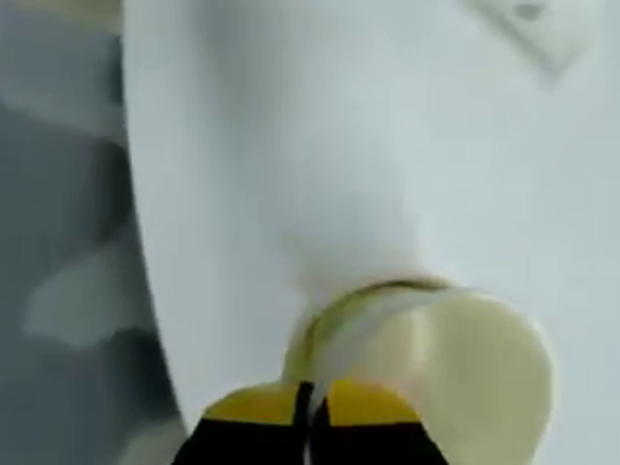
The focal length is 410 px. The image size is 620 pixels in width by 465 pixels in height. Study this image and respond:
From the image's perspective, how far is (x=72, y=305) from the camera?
0.746 feet

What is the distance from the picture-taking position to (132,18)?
9.22 inches

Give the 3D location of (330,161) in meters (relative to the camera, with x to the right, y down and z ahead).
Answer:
(0.011, -0.039, 0.227)

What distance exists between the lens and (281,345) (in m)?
0.228

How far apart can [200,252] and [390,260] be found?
107 mm

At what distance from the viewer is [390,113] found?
8.88 inches

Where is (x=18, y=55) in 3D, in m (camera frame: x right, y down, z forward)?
(-0.179, -0.104, 0.187)

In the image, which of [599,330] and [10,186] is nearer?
[10,186]

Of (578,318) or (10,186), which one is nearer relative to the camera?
(10,186)

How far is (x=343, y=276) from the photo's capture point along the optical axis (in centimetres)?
22.7

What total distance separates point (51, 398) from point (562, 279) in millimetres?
325

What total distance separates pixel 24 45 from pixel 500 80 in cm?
29.9

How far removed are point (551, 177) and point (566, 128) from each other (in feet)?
0.115

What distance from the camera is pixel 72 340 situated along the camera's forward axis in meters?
0.225

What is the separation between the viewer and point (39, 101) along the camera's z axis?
0.673ft

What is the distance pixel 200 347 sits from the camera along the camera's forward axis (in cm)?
23.1
